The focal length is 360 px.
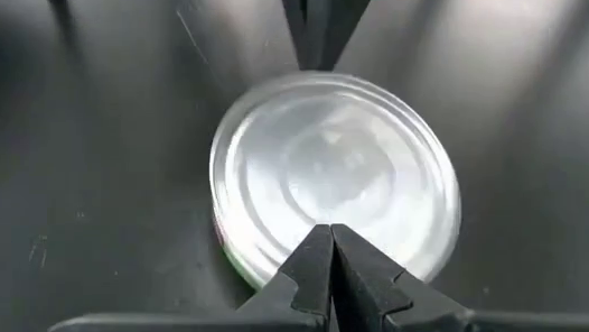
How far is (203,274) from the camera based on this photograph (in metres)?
0.126

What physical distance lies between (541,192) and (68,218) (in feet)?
0.677

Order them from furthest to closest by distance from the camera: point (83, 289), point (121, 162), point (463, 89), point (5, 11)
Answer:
point (463, 89)
point (5, 11)
point (121, 162)
point (83, 289)

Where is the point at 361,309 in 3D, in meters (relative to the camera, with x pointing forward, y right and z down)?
(0.071, 0.013, 0.028)

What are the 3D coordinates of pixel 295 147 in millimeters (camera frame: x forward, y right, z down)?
(129, 0, -6)

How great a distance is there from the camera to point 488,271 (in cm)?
14.8

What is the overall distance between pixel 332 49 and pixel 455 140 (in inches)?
3.21

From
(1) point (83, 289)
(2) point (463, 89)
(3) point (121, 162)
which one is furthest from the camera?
(2) point (463, 89)

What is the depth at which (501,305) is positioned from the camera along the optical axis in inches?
5.60

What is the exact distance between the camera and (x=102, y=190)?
0.133 metres

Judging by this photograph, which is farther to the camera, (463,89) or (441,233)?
(463,89)

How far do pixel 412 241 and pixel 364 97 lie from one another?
0.185ft

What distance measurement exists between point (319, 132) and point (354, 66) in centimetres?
7.2

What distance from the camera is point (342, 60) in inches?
7.43

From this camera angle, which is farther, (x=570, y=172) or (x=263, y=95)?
(x=570, y=172)

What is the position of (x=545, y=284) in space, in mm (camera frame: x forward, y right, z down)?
(151, 108, 51)

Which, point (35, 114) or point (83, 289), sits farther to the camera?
point (35, 114)

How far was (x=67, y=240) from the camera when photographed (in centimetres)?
12.3

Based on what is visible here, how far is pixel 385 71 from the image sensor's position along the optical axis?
19.2 cm

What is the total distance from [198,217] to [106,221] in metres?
0.032

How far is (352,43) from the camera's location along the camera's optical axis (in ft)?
0.644

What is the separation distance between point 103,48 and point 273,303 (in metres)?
0.150

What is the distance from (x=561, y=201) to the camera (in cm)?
17.5
